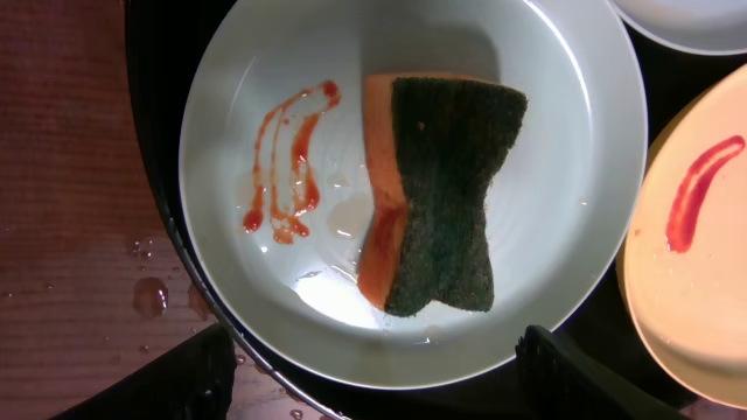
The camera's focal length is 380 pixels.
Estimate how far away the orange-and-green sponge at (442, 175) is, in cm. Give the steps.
Actual size ≈ 8.4 cm
Edges: (438, 301), (446, 74)
Size in the image = sqrt((446 - 438)^2 + (301 - 74)^2) = 227 px
Depth = focal length * actual size / size in the image = 380 * 8.4 / 227 = 14.1 cm
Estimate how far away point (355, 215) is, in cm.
16.6
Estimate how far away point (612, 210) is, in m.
0.175
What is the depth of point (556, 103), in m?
0.165
